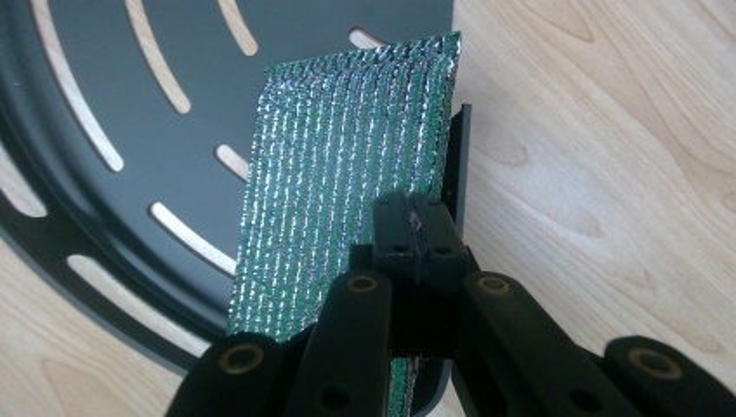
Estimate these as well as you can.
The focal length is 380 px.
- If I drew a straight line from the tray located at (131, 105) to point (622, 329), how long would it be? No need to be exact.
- 0.25 m
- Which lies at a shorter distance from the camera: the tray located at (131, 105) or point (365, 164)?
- point (365, 164)
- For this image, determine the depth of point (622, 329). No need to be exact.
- 0.18 m
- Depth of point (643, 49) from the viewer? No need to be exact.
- 0.18 m
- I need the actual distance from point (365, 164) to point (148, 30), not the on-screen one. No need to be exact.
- 0.12 m
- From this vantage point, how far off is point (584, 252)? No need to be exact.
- 0.18 m
